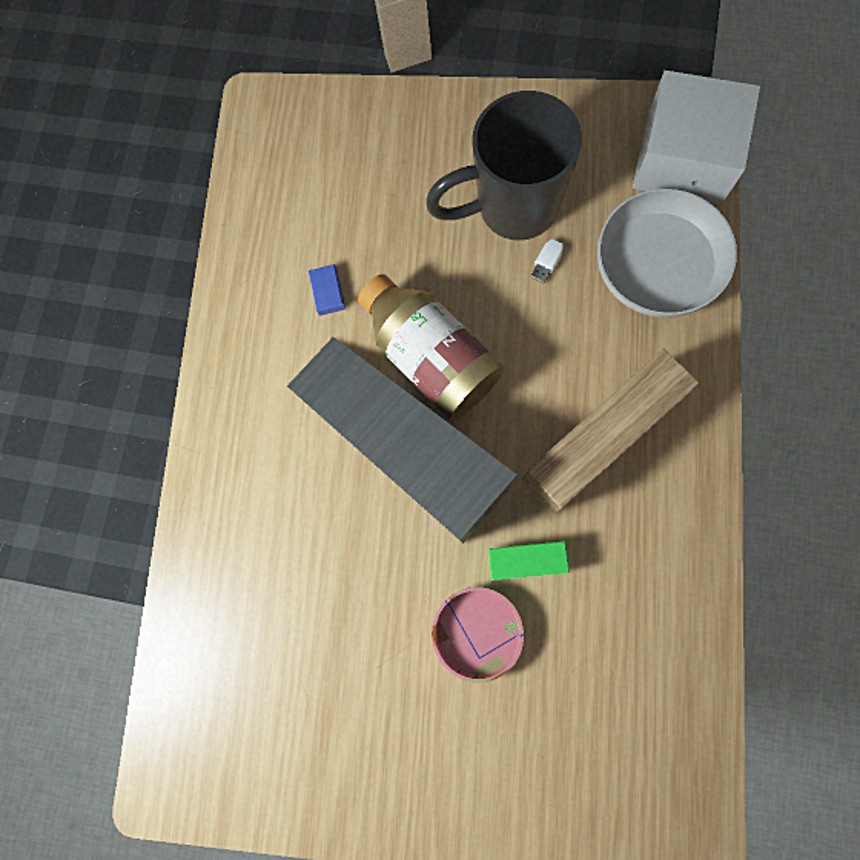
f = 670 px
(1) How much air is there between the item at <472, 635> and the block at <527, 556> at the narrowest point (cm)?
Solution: 0.7
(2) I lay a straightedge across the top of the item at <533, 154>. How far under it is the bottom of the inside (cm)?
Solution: 8.1
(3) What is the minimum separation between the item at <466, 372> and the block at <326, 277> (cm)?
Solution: 2.0
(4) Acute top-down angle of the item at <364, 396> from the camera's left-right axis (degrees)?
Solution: 42
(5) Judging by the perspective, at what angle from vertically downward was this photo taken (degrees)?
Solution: 12
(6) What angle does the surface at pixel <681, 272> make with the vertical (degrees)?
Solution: 90
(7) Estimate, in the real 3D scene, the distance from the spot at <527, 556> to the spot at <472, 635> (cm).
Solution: 7.2
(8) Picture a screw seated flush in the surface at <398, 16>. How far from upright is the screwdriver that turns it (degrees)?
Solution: 90
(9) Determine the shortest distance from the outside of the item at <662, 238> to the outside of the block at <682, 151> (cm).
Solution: 0.9
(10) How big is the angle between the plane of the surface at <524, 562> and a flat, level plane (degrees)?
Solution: 0
